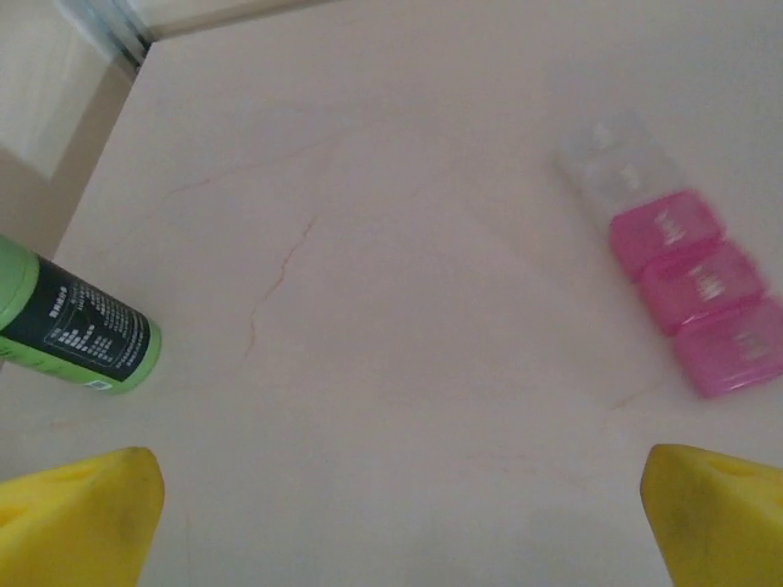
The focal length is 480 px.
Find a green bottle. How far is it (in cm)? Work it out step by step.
Location: (76, 333)
Edge pixels: (38, 371), (87, 283)
Span in pixels = √((87 - 38)² + (371 - 283)²) = 101 px
True span ≈ 4.8 cm
Distance = focal length × true span / span in pixels = 480 × 4.8 / 101 = 22.8 cm
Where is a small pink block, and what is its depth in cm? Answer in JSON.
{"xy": [684, 294], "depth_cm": 19.0}
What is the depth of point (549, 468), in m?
0.195
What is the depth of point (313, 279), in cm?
27.2
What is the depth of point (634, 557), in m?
0.174
